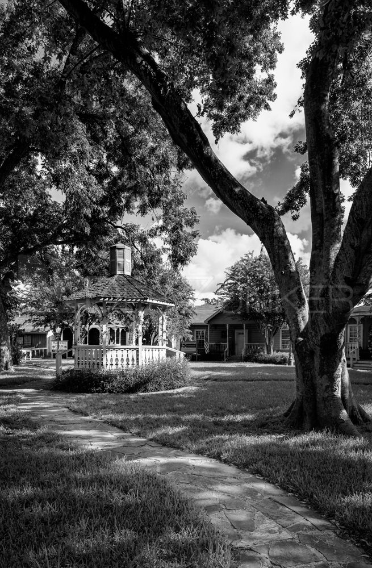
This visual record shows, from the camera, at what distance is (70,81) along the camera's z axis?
29.7ft

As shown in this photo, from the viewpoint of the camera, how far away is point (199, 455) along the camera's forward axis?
5383 millimetres

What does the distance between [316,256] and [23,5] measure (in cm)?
864

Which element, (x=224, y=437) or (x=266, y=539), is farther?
(x=224, y=437)

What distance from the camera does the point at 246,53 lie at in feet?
28.1

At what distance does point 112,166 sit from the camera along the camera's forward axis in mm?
16188

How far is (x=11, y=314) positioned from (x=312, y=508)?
27600 millimetres

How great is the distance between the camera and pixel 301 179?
981cm

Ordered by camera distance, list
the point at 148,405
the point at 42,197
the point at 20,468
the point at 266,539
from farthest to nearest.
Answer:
the point at 42,197, the point at 148,405, the point at 20,468, the point at 266,539

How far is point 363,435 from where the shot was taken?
612 cm

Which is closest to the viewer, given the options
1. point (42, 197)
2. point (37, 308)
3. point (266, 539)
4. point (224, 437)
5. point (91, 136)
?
point (266, 539)

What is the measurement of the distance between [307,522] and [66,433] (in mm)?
4428

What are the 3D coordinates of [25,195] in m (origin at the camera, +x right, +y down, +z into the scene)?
(-7.06, -3.92, 17.28)

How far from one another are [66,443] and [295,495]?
3.34m

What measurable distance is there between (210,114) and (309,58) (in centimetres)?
298

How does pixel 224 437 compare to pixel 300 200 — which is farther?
pixel 300 200

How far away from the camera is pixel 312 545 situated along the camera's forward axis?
2.98 m

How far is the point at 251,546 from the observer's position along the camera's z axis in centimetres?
295

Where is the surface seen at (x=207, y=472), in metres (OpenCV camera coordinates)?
(0.25, 2.22, 4.63)

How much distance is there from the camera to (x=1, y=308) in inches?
754

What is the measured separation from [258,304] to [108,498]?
23.9 m

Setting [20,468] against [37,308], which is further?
[37,308]

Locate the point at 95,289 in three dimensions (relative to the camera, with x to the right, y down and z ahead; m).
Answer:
(-3.45, 0.23, 14.87)
